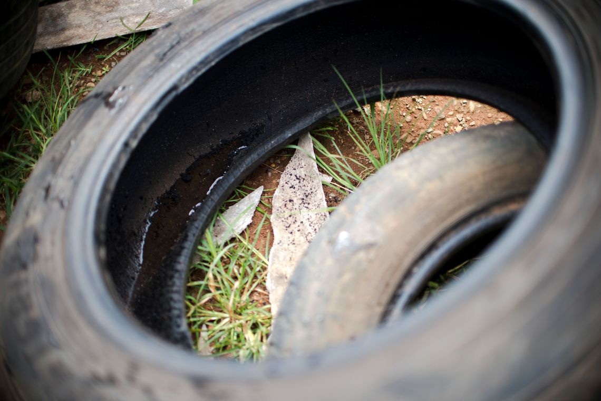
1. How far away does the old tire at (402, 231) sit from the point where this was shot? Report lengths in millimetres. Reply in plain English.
The old tire at (402, 231) sits about 971 mm away.
